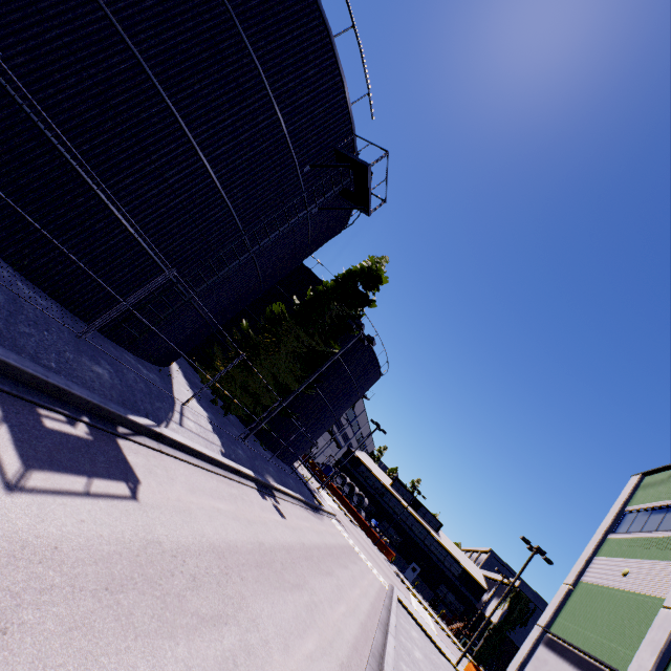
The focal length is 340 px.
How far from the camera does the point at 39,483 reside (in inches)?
168

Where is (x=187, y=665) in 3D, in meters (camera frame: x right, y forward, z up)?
(-1.81, 4.09, -4.02)

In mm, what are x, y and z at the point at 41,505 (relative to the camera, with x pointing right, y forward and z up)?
(-3547, 4047, -2055)

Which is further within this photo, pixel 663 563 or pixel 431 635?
pixel 431 635

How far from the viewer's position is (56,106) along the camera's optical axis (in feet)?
27.7

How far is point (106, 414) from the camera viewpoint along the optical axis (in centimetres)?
704

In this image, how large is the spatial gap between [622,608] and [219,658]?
16.3 m

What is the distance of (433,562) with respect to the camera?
2110 inches

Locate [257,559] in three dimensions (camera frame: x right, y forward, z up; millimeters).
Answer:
(-1963, 8430, -5624)

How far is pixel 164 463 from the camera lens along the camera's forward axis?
8.01m

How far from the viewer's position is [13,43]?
792 cm

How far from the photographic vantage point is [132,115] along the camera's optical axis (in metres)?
9.28

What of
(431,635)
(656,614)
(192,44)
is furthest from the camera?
(431,635)

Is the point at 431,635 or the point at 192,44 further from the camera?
the point at 431,635

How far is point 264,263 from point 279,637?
12709mm

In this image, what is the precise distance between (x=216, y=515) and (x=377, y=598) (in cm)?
1567

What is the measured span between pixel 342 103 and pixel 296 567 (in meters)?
16.4

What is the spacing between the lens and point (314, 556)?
13.7 metres

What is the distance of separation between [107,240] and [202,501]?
7.95 m

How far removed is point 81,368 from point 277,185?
887 centimetres

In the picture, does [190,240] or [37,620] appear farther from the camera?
[190,240]

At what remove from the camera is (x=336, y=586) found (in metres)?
13.0

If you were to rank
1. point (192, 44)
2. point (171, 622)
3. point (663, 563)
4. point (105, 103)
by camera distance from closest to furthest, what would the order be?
point (171, 622)
point (105, 103)
point (192, 44)
point (663, 563)
